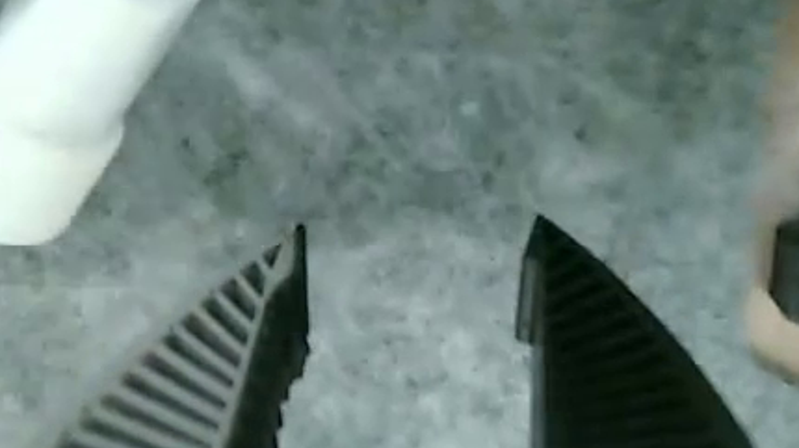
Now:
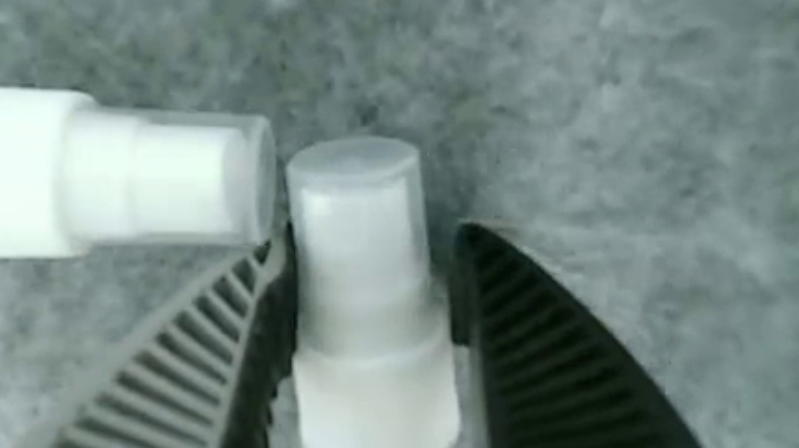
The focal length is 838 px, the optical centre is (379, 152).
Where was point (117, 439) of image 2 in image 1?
on the gripper
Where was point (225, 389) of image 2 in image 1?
on the gripper
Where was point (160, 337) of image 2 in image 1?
on the gripper
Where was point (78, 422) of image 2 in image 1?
on the gripper
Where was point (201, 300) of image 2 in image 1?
on the gripper
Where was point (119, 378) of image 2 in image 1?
on the gripper
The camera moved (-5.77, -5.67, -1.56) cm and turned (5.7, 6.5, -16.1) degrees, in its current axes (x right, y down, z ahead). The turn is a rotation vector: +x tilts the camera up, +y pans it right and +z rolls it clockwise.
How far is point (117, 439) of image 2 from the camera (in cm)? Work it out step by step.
In image 1: it moves with the camera, so can't triangulate
Depth by eye ≈ 8.9 cm
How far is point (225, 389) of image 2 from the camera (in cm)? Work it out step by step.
In image 1: it moves with the camera, so can't triangulate
Depth by eye ≈ 9.7 cm
